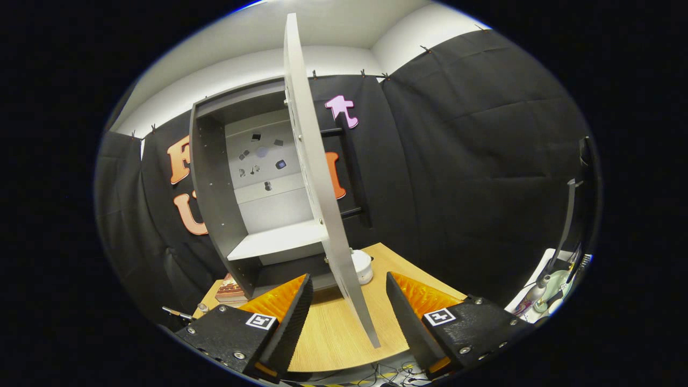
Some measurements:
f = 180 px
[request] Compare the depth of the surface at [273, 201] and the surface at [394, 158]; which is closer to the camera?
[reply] the surface at [273, 201]
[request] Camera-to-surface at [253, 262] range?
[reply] approx. 52.3 cm
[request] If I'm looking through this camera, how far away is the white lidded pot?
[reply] approx. 52.4 cm
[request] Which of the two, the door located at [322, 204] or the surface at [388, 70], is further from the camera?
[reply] the surface at [388, 70]
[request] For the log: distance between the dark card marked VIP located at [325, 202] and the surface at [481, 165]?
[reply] not in the image
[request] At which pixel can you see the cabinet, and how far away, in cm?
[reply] [252, 188], 55.8 cm
